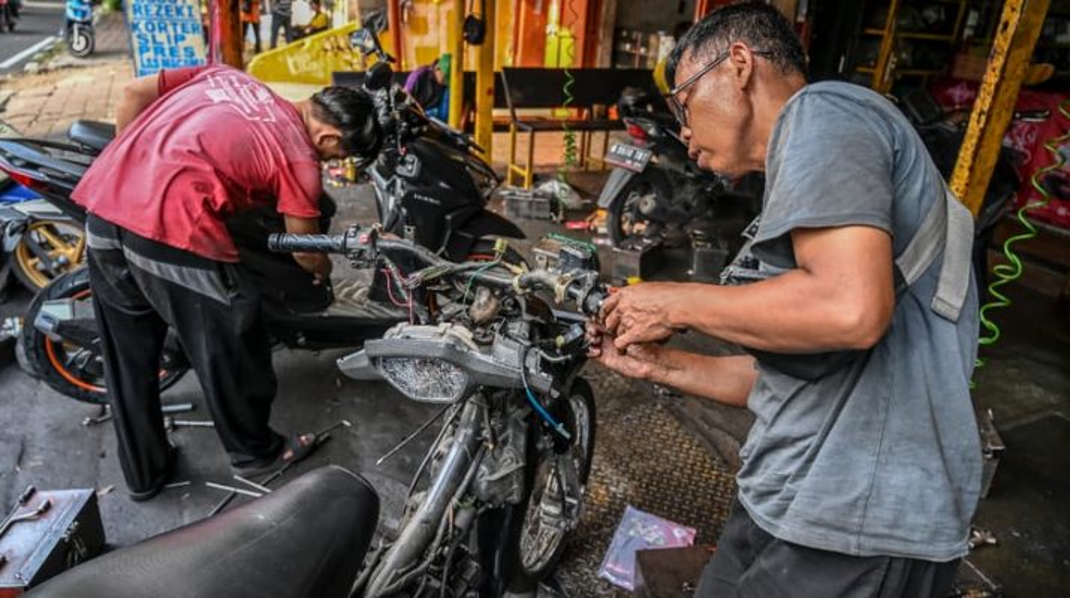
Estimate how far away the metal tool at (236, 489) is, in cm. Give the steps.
Edges: (203, 482), (269, 491)
True size across the view ~ 30.0 cm
Apparent size = sqrt((269 - 203)**2 + (491 - 482)**2) = 67 px
Focal length ~ 670 px
Depth = focal length * true size / apparent size = 670 * 30.0 / 67 = 300.0 cm
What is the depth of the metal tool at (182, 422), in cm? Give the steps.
Edges: (164, 422), (213, 423)
True size across the view ~ 25.3 cm
Apparent size = sqrt((213 - 164)**2 + (423 - 422)**2) = 49 px
Depth = focal length * true size / apparent size = 670 * 25.3 / 49 = 345.9 cm
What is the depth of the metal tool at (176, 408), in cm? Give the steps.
Edges: (161, 409), (195, 406)
True size across the view ~ 18.0 cm
Apparent size = sqrt((195 - 161)**2 + (409 - 406)**2) = 34 px
Depth = focal length * true size / apparent size = 670 * 18.0 / 34 = 354.7 cm
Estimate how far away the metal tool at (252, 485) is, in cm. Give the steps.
Edges: (233, 475), (268, 493)
True size across the view ~ 18.1 cm
Apparent size = sqrt((268 - 233)**2 + (493 - 475)**2) = 39 px
Depth = focal length * true size / apparent size = 670 * 18.1 / 39 = 310.9 cm
